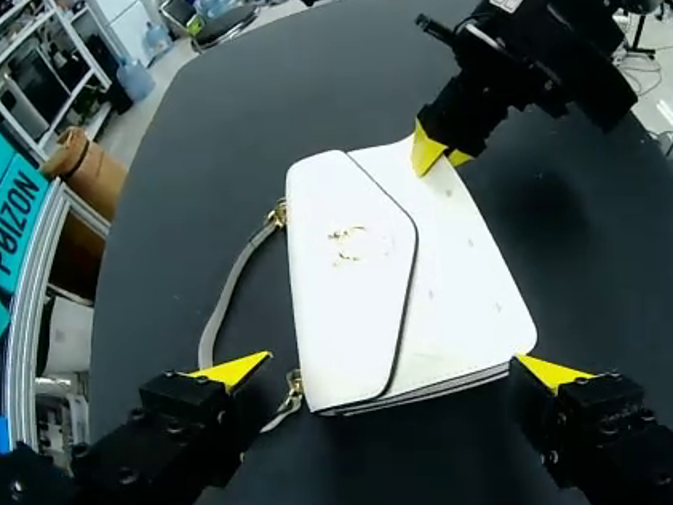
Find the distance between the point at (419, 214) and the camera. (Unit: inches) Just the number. 8.7
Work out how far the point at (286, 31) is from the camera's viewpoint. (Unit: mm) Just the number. 540
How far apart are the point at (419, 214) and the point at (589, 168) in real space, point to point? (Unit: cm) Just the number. 17.4
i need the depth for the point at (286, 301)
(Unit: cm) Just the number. 27.0
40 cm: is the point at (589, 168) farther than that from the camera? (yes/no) no
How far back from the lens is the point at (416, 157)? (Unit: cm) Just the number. 24.1
